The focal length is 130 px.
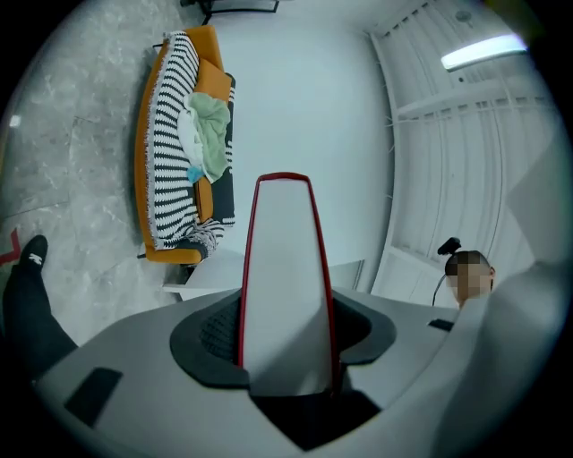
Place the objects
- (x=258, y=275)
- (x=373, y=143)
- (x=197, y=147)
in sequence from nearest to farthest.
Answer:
(x=258, y=275) < (x=197, y=147) < (x=373, y=143)

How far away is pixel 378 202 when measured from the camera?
63.85 inches

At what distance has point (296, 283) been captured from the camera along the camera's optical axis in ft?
0.27

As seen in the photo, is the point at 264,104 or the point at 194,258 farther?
the point at 264,104

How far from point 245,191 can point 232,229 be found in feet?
1.32

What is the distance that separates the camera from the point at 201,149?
2.638 ft

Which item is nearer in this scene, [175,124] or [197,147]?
[175,124]

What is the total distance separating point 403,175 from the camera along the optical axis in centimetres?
141.1

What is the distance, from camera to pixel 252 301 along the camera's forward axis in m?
0.07

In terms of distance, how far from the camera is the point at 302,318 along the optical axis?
0.07 meters

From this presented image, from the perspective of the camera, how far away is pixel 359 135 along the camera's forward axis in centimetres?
134.9

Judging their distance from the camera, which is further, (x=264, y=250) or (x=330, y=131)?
(x=330, y=131)

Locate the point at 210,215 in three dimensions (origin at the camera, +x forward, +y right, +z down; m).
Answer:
(1.092, -0.638, -0.088)

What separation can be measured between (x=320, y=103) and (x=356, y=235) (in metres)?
1.68

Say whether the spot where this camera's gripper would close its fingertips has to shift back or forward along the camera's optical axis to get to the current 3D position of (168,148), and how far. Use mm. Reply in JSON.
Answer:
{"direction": "forward", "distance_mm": 450}

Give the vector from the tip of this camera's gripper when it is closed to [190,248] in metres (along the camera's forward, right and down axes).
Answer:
(0.574, -0.549, 0.079)

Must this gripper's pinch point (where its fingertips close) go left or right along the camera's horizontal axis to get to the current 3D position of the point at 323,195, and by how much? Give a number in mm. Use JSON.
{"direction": "right", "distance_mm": 423}

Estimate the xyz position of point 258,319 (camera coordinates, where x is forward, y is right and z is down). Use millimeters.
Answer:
(68, -15, 55)

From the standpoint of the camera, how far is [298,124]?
3.959 feet

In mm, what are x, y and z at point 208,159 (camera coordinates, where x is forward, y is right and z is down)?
(883, -572, -494)

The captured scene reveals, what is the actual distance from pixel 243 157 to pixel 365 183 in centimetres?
145.5

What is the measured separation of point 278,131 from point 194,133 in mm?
794

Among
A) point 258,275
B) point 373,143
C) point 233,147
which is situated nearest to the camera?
point 258,275

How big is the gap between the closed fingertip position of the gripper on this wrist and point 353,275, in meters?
2.30

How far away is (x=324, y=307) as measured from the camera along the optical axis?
7.0 cm

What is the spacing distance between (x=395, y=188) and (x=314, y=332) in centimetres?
213.8

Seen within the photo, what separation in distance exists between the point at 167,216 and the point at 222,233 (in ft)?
1.73
